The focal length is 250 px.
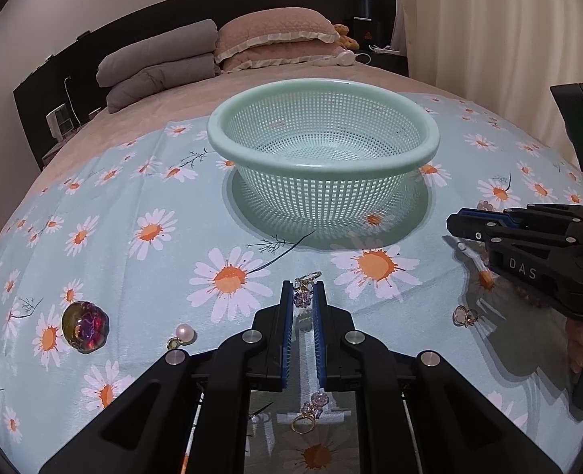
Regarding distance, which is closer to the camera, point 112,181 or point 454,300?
point 454,300

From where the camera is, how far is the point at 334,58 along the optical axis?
0.87 metres

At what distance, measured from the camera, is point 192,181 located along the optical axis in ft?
0.84

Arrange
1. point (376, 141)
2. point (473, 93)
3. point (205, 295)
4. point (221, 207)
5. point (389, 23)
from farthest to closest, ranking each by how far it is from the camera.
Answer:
point (389, 23)
point (473, 93)
point (376, 141)
point (221, 207)
point (205, 295)

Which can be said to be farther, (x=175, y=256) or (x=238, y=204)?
(x=238, y=204)

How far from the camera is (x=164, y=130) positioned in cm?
40.8

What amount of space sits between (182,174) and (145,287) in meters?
0.15

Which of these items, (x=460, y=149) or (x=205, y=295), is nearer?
(x=205, y=295)

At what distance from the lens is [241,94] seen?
23.5 centimetres

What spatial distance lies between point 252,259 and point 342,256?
6.6cm

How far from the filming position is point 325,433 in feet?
0.33

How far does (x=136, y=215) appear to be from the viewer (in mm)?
226

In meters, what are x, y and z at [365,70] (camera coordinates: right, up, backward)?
(0.294, 0.669, -0.803)

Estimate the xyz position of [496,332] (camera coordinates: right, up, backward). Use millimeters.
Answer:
(149, -73, -125)

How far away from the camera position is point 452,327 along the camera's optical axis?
5.30 inches

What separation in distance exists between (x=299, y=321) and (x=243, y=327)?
35mm

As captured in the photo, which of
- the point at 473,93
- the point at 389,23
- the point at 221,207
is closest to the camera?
the point at 221,207

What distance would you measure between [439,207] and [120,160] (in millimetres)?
496

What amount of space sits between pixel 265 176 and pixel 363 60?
1.21 m

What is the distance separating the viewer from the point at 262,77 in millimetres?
779

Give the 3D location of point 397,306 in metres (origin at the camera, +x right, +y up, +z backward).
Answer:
(0.070, -0.047, -0.149)

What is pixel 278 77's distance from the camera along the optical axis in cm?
72.3

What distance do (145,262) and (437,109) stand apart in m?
0.59
